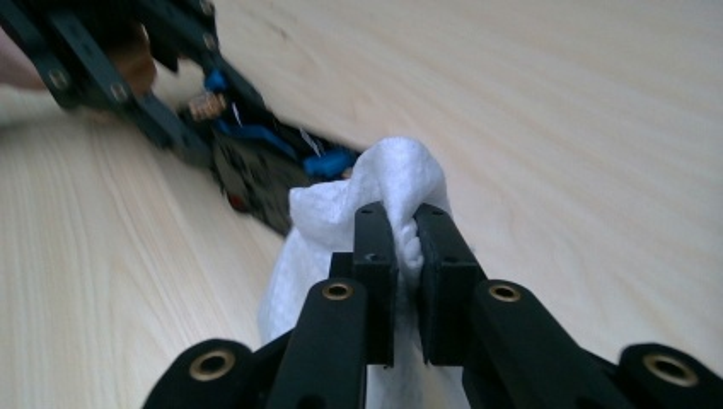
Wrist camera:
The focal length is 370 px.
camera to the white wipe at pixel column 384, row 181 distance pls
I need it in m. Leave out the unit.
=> 0.104
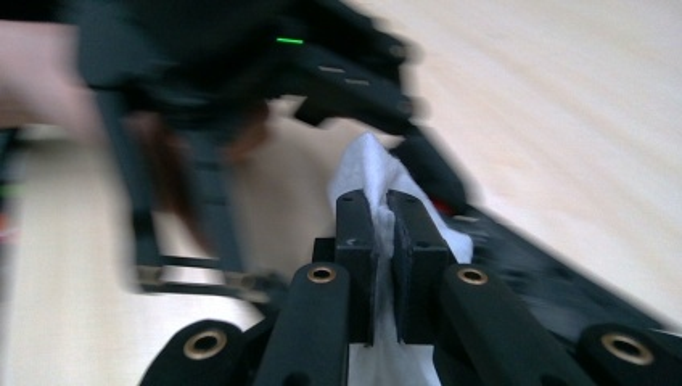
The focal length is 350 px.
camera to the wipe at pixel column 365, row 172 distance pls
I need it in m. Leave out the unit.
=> 0.093
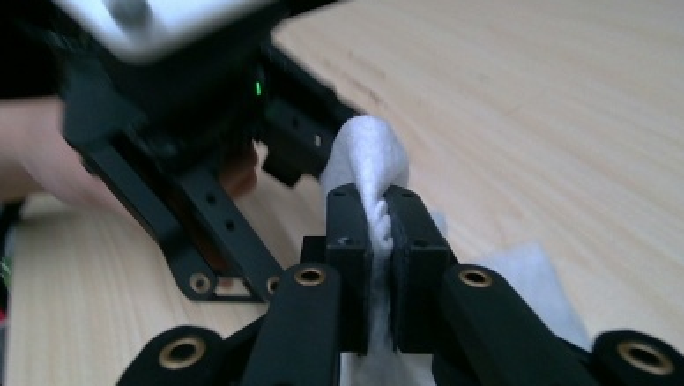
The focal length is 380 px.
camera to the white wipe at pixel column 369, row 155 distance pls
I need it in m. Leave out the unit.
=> 0.117
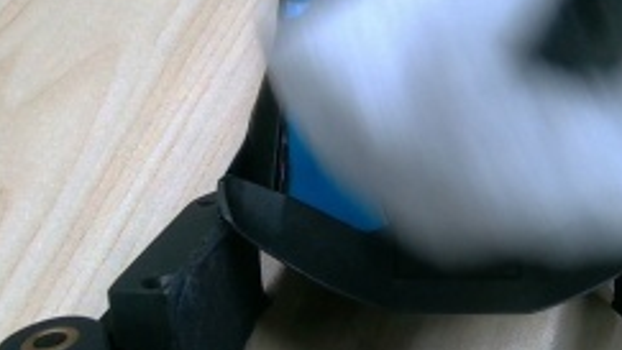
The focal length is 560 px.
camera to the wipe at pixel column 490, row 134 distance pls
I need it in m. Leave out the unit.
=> 0.050
